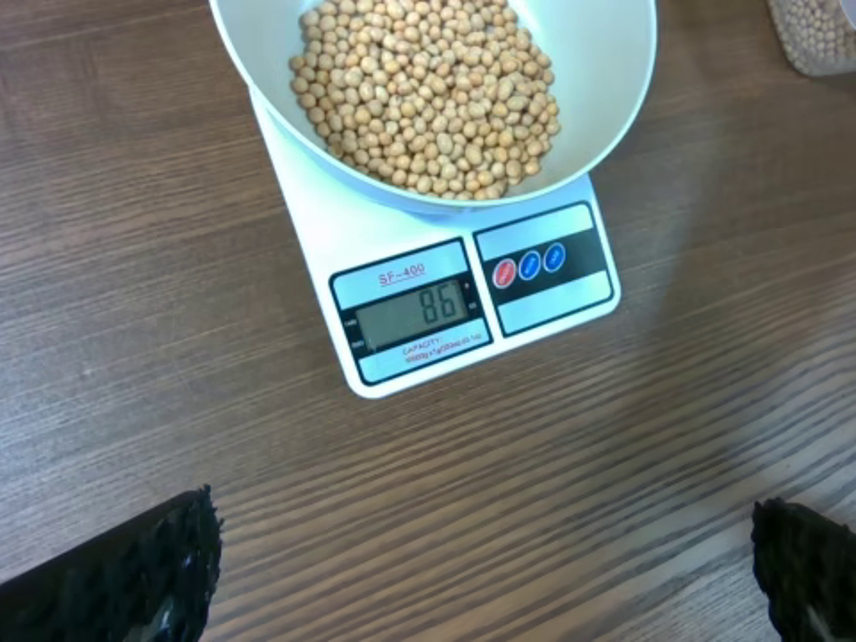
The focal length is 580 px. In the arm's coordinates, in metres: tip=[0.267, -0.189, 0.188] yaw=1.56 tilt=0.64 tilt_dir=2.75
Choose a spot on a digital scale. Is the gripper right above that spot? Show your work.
Digital scale: pixel (446, 288)
Spot straight below the gripper: (391, 439)
Gap right in the picture ≈ 0.023 m
Gap up in the picture ≈ 0.075 m
Picture right, in the arm's axes = (cos(yaw), sin(yaw)) = (cos(1.56), sin(1.56)) = (0.011, 1.000)
Picture up, in the arm's axes = (-sin(yaw), cos(yaw)) = (-1.000, 0.011)
Move = gap right * picture right + gap up * picture up = 0.023 * (0.011, 1.000) + 0.075 * (-1.000, 0.011) = (-0.075, 0.024) m
Target = tip + move = (0.267, -0.189) + (-0.075, 0.024) = (0.192, -0.165) m
Distance to move = sqrt((-0.075)^2 + 0.024^2) = 0.079 m
Lined up (within 0.02 m)? 0.079 >= 0.02, so no
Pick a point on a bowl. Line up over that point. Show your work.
Bowl: pixel (596, 34)
Spot straight below the gripper: (391, 439)
Gap right in the picture ≈ 0.080 m
Gap up in the picture ≈ 0.186 m
Picture right, in the arm's axes = (cos(yaw), sin(yaw)) = (cos(1.56), sin(1.56)) = (0.011, 1.000)
Picture up, in the arm's axes = (-sin(yaw), cos(yaw)) = (-1.000, 0.011)
Move = gap right * picture right + gap up * picture up = 0.080 * (0.011, 1.000) + 0.186 * (-1.000, 0.011) = (-0.185, 0.082) m
Target = tip + move = (0.267, -0.189) + (-0.185, 0.082) = (0.082, -0.107) m
Distance to move = sqrt((-0.185)^2 + 0.082^2) = 0.202 m
Lined up to begin with (within 0.02 m)? 0.202 >= 0.02, so no
